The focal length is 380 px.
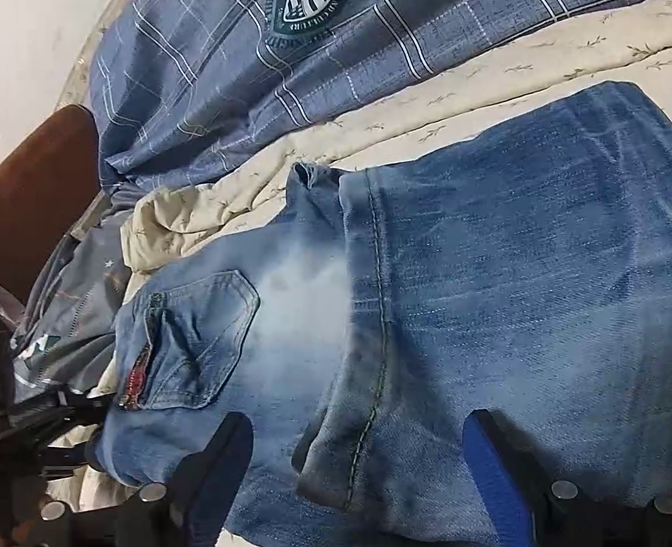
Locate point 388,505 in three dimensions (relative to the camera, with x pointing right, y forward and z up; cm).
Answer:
(1.7, 10.5, -7.6)

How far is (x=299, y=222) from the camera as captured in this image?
9.30 inches

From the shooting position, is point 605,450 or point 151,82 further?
point 151,82

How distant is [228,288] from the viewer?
246 mm

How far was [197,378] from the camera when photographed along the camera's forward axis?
200 millimetres

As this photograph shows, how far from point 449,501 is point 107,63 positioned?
820mm

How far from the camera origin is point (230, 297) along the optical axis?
239 mm

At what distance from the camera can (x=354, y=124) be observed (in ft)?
1.259

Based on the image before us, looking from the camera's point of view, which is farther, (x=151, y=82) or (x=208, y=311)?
(x=151, y=82)

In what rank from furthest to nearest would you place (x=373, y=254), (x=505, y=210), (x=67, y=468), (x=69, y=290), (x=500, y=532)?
(x=69, y=290) > (x=67, y=468) > (x=373, y=254) > (x=505, y=210) > (x=500, y=532)

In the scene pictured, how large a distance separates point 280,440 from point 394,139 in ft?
0.829

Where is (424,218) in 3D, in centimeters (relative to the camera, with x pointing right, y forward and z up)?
(3.7, 15.5, 2.4)

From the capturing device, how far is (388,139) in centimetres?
31.5

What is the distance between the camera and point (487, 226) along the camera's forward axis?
0.452ft

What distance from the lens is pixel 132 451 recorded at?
0.173 meters

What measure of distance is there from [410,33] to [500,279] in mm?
342

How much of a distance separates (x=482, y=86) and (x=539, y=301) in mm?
232

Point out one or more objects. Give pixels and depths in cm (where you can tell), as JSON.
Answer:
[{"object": "brown headboard", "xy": [43, 178]}, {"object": "round dark-green crest", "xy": [314, 1], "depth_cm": 35.3}]
